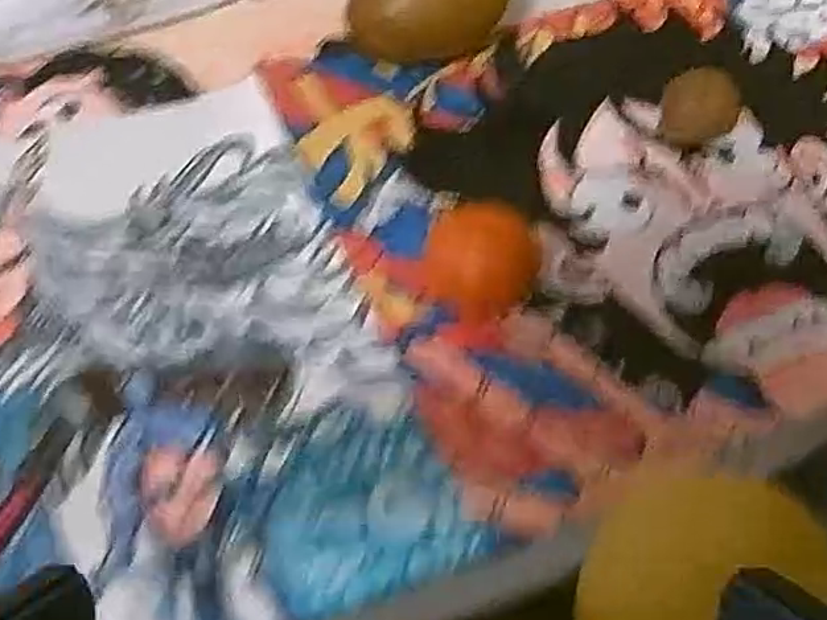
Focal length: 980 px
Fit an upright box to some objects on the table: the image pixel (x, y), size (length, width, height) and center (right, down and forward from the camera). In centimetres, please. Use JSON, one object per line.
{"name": "small orange fruit", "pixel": [480, 261], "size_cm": [3.1, 2.5, 2.5], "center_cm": [1.9, -1.1, 28.7]}

